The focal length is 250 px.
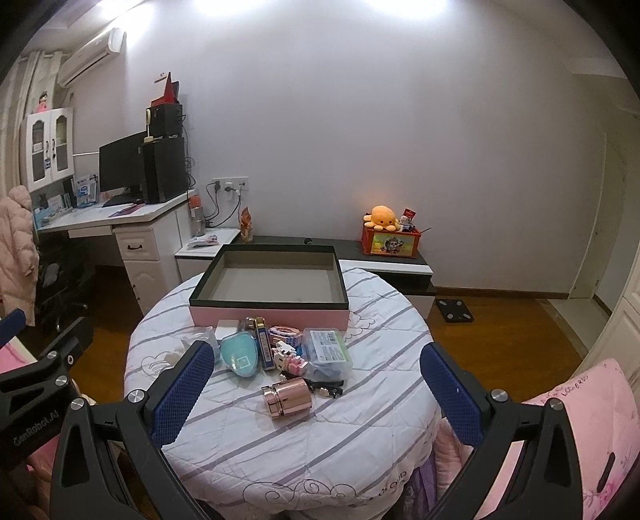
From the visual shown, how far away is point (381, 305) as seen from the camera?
49.0 centimetres

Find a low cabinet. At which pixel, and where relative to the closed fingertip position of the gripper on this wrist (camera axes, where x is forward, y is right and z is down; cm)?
(384, 268), offset (114.7, 36.4, -6.7)

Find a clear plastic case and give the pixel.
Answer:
[328, 348]

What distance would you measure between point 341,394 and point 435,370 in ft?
0.83

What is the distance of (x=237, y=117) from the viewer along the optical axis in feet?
3.97

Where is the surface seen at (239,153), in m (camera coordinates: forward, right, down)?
(1.323, -0.465, -0.738)

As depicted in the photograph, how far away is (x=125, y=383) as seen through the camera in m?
0.28

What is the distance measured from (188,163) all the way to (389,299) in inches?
59.40

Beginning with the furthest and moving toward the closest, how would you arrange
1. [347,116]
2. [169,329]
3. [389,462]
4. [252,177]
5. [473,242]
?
[473,242] → [252,177] → [347,116] → [169,329] → [389,462]

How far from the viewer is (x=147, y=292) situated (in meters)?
1.21

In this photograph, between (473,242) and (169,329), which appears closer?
(169,329)

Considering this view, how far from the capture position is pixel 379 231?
1.32 m

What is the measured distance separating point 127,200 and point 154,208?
43.7cm

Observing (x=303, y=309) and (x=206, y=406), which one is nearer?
(x=206, y=406)

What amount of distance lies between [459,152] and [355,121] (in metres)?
0.71

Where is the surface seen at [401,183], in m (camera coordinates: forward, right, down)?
(1.394, 0.536, -0.561)

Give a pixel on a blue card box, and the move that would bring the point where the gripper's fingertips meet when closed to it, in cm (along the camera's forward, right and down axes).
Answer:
(266, 348), offset (21.8, -7.3, 7.3)

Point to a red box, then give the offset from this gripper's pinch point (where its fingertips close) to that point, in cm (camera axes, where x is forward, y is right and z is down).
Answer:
(389, 234), offset (120.4, 41.7, -26.2)

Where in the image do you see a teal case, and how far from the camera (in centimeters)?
[239,354], 33.1 centimeters

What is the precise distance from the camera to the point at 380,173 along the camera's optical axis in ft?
4.49

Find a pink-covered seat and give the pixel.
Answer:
(580, 419)

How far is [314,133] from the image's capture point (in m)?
1.27

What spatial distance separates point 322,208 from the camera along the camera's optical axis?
1.49m
